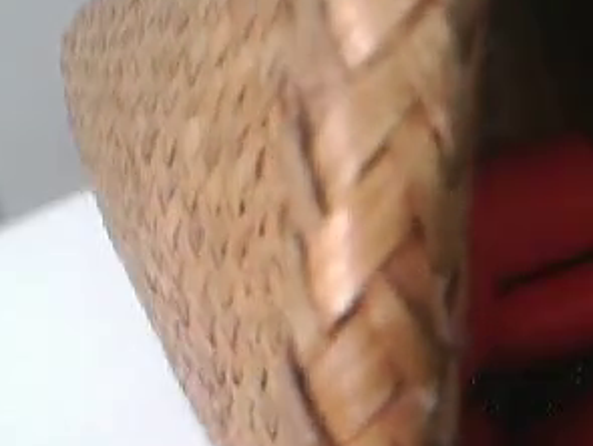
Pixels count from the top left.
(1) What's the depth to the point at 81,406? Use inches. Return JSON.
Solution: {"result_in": 23}
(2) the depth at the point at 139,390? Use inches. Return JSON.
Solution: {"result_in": 23}
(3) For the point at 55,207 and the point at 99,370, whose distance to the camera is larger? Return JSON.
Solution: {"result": "point at 55,207"}
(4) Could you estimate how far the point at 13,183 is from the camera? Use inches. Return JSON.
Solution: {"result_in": 28}
